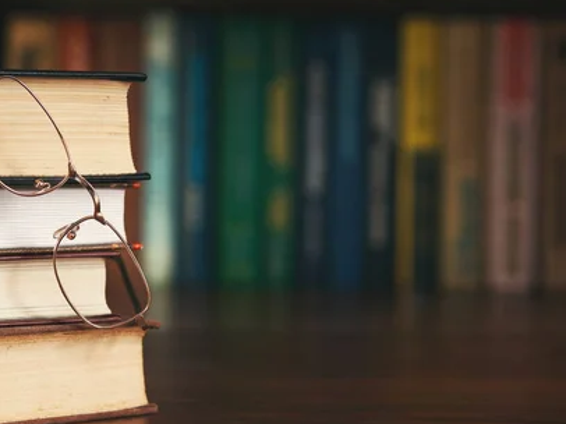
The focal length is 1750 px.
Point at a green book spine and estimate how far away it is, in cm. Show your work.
Pixel: (240, 154)
Endpoints: (237, 285), (243, 17)
Apparent span = √((243 − 237)² + (285 − 17)²) = 268 px
True span ≈ 18.8 cm
Distance = focal length × true span ÷ apparent span = 1750 × 18.8 ÷ 268 = 122.8 cm
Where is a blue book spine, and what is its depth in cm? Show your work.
Pixel: (162, 148)
Endpoints: (159, 288), (162, 11)
Apparent span = √((162 − 159)² + (288 − 11)²) = 277 px
True span ≈ 19.4 cm
Distance = focal length × true span ÷ apparent span = 1750 × 19.4 ÷ 277 = 122.6 cm
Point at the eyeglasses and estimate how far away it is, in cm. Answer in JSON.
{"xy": [21, 151], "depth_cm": 79.6}
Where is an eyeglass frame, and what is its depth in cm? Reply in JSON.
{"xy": [48, 187], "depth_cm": 79.2}
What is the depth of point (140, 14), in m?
1.226
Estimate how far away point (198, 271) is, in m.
1.221
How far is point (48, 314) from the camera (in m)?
0.799
